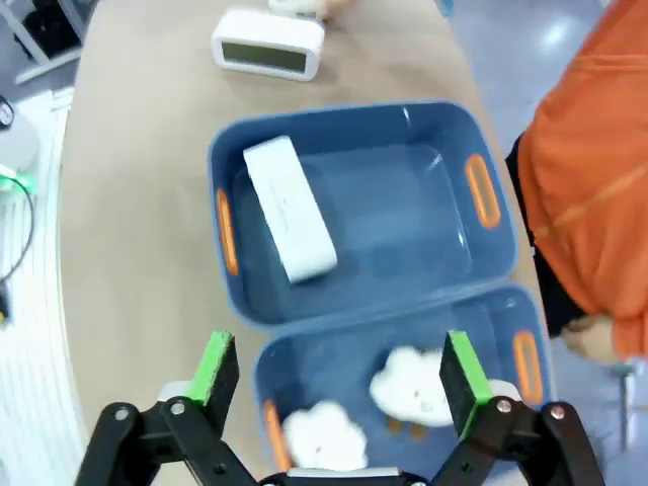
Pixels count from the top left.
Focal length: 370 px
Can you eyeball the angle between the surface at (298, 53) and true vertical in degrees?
2°.
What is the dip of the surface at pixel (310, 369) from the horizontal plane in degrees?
0°.
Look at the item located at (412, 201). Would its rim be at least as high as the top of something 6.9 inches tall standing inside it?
No.
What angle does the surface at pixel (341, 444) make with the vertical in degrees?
71°.
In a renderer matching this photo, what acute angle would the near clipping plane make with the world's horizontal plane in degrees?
14°.
